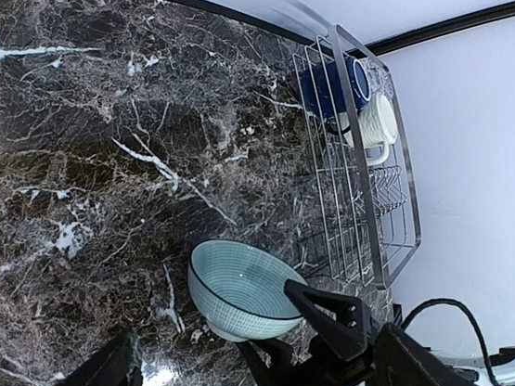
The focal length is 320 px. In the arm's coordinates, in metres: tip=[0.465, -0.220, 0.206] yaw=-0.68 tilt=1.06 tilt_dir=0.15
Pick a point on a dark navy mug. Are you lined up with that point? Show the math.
Dark navy mug: pixel (362, 93)
Going straight down, the gripper lands at: (71, 293)
Gap right in the picture ≈ 0.330 m
Gap up in the picture ≈ 0.272 m
Picture right, in the arm's axes = (cos(yaw), sin(yaw)) = (cos(-0.68), sin(-0.68)) = (0.778, -0.629)
Picture up, in the arm's axes = (-sin(yaw), cos(yaw)) = (0.629, 0.778)
Move = gap right × picture right + gap up × picture up = 0.330 × (0.778, -0.629) + 0.272 × (0.629, 0.778) = (0.428, 0.004) m
Target = tip + move = (0.465, -0.220) + (0.428, 0.004) = (0.893, -0.216) m
Distance to move = √(0.428² + 0.004²) = 0.428 m
Lined up (within 0.02 m)? 0.428 ≥ 0.02, so no
